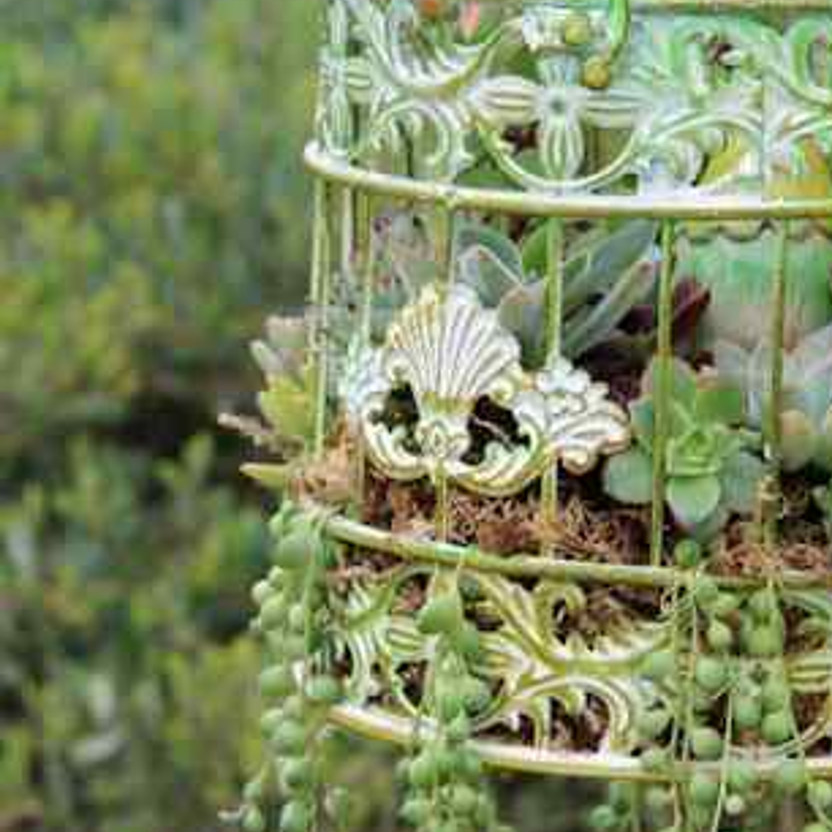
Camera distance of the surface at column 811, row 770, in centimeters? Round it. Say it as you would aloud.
one hundred nineteen centimetres
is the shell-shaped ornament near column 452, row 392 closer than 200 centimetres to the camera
yep
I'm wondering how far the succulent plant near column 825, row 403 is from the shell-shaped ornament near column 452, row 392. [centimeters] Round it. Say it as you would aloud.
twelve centimetres
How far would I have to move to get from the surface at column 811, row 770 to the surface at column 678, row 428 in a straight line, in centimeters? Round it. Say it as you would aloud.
twelve centimetres
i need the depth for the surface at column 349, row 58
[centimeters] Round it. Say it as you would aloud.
one hundred twenty-five centimetres
